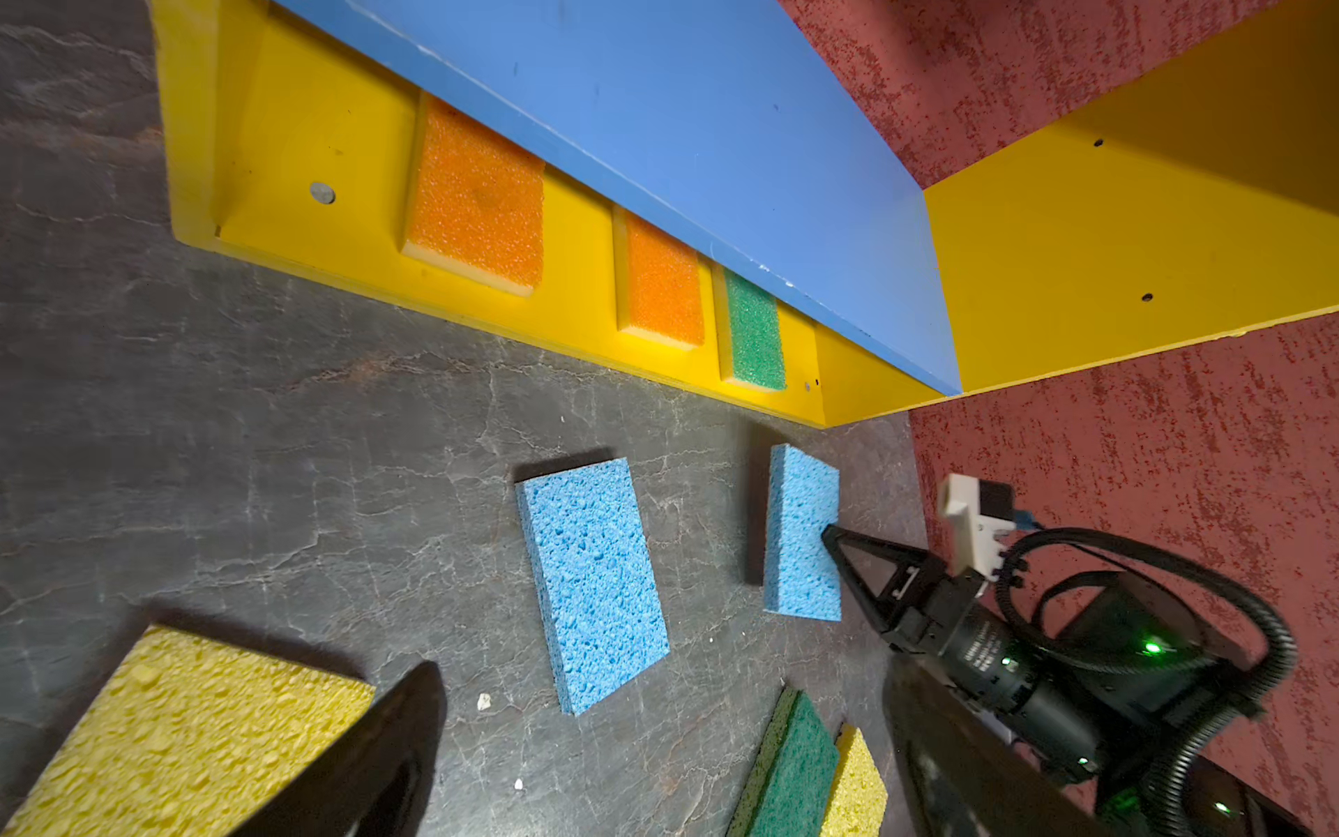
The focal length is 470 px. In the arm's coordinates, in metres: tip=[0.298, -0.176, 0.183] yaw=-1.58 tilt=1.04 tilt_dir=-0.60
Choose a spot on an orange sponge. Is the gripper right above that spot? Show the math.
Orange sponge: at (476, 181)
Where the gripper would land: (395, 634)
Error right in the picture ~ -0.005 m (as if seen from straight overhead; perspective puts the point's pixel right of the landing spot)
Error up in the picture ~ 0.212 m
Picture right, in the arm's axes = (cos(yaw), sin(yaw)) = (cos(-1.58), sin(-1.58)) = (-0.009, -1.000)
Picture up, in the arm's axes = (-sin(yaw), cos(yaw)) = (1.000, -0.009)
Move = error right * picture right + error up * picture up = -0.005 * (-0.009, -1.000) + 0.212 * (1.000, -0.009) = (0.212, 0.003) m
Target = tip + move = (0.298, -0.176) + (0.212, 0.003) = (0.510, -0.173) m
Distance to move = sqrt(0.212**2 + 0.003**2) = 0.212 m
Lined up (within 0.02 m)? 0.212 >= 0.02, so no
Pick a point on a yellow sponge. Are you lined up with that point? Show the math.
Yellow sponge: at (206, 722)
Where the gripper would land: (395, 634)
Error right in the picture ~ -0.059 m
Error up in the picture ~ -0.022 m
Picture right, in the arm's axes = (cos(yaw), sin(yaw)) = (cos(-1.58), sin(-1.58)) = (-0.009, -1.000)
Picture up, in the arm's axes = (-sin(yaw), cos(yaw)) = (1.000, -0.009)
Move = error right * picture right + error up * picture up = -0.059 * (-0.009, -1.000) + (-0.022) * (1.000, -0.009) = (-0.021, 0.059) m
Target = tip + move = (0.298, -0.176) + (-0.021, 0.059) = (0.277, -0.117) m
Distance to move = sqrt((-0.021)**2 + 0.059**2) = 0.063 m
Lined up (within 0.02 m)? 0.063 >= 0.02, so no
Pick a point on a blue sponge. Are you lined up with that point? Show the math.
Blue sponge: at (579, 507)
Where the gripper would land: (395, 634)
Error right in the picture ~ 0.084 m
Error up in the picture ~ 0.061 m
Picture right, in the arm's axes = (cos(yaw), sin(yaw)) = (cos(-1.58), sin(-1.58)) = (-0.009, -1.000)
Picture up, in the arm's axes = (-sin(yaw), cos(yaw)) = (1.000, -0.009)
Move = error right * picture right + error up * picture up = 0.084 * (-0.009, -1.000) + 0.061 * (1.000, -0.009) = (0.060, -0.085) m
Target = tip + move = (0.298, -0.176) + (0.060, -0.085) = (0.358, -0.261) m
Distance to move = sqrt(0.060**2 + (-0.085)**2) = 0.104 m
Lined up (within 0.02 m)? 0.104 >= 0.02, so no
